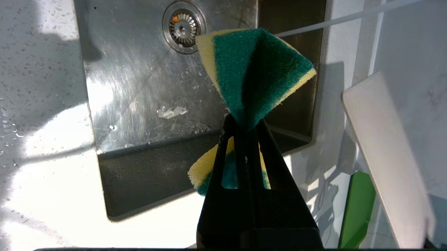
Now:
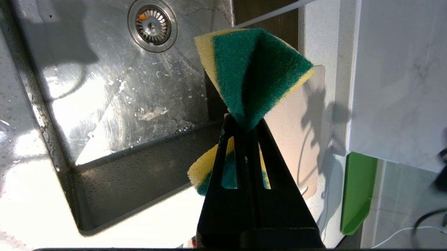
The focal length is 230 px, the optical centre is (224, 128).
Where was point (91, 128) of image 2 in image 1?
[114, 119]
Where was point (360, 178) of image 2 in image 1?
[361, 199]
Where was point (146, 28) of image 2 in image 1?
[177, 30]
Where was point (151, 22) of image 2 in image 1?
[182, 25]
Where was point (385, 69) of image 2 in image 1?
[398, 94]
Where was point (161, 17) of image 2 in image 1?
[192, 21]
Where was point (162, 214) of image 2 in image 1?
[183, 209]
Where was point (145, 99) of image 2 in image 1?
[168, 97]
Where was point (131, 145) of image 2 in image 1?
[149, 141]
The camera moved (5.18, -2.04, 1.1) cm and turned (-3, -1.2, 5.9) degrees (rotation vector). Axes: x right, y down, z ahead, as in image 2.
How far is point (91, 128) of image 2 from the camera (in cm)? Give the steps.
Same point in image 1: (114, 119)
Lens distortion: small
With the camera's turn undone = (114, 119) rotated by (3, 1.2, -5.9) degrees = (119, 118)
Shift in x = 119 - 91 = 28 px
Pixels from centre = 119 - 224 = -105 px
Depth = (focal length × move right - pixels from centre × move ahead) / shift = (230 × 5.18 - (-105) × 1.1) / 28 = (1191.4 - (-115.5)) / 28 = 1306.9 / 28 = 46.7 cm
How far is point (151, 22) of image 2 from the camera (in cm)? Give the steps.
Same point in image 1: (182, 25)
Lens distortion: small
With the camera's turn undone = (182, 25) rotated by (3, 1.2, -5.9) degrees = (175, 15)
Shift in x = 175 - 151 = 24 px
Pixels from centre = 175 - 224 = -49 px
Depth = (focal length × move right - pixels from centre × move ahead) / shift = (230 × 5.18 - (-49) × 1.1) / 24 = (1191.4 - (-53.9)) / 24 = 1245.3 / 24 = 51.9 cm
